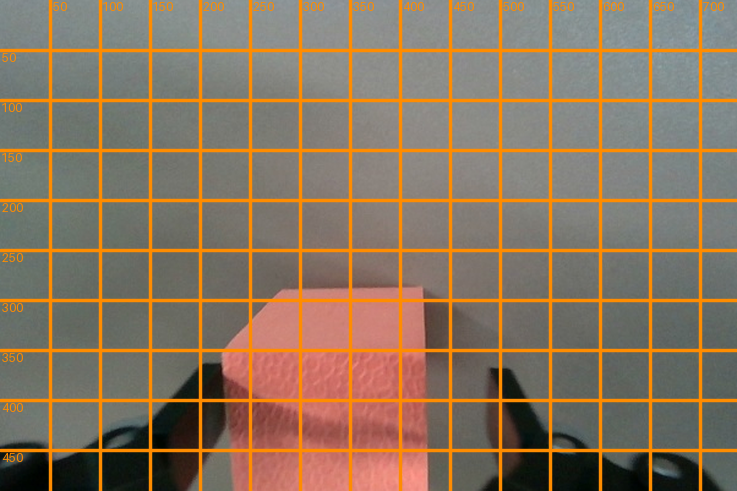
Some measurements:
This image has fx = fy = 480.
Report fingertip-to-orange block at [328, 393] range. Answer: 3.9 centimeters
